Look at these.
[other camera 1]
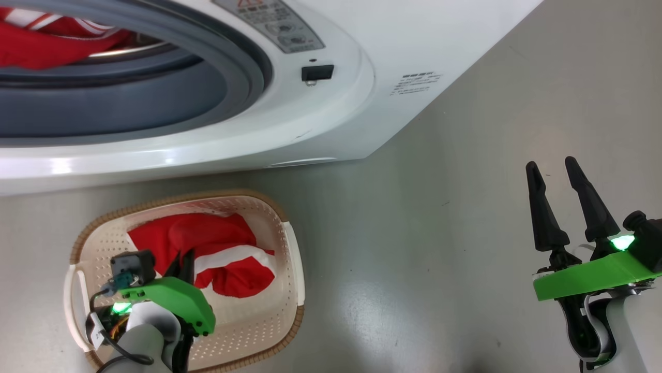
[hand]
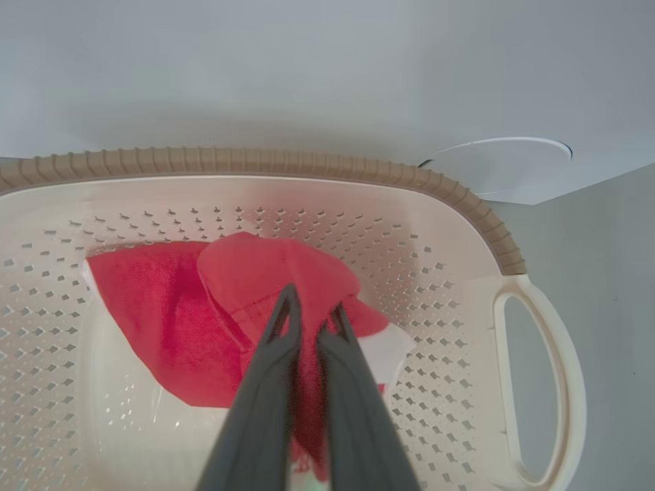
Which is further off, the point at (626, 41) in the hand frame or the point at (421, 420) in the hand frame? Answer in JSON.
{"estimate": "point at (421, 420) in the hand frame"}
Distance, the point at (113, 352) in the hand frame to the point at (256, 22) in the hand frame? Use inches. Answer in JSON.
{"estimate_in": 10.4}
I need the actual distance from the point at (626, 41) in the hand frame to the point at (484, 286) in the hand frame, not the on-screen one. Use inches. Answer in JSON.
{"estimate_in": 4.4}
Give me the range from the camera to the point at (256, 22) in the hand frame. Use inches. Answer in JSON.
{"estimate_in": 4.5}
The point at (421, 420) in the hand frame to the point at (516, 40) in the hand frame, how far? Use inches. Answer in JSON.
{"estimate_in": 7.8}
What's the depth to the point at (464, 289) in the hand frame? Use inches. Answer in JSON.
{"estimate_in": 6.9}
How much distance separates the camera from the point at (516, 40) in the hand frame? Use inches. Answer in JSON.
{"estimate_in": 4.9}
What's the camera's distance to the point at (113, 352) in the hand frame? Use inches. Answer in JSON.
{"estimate_in": 10.1}
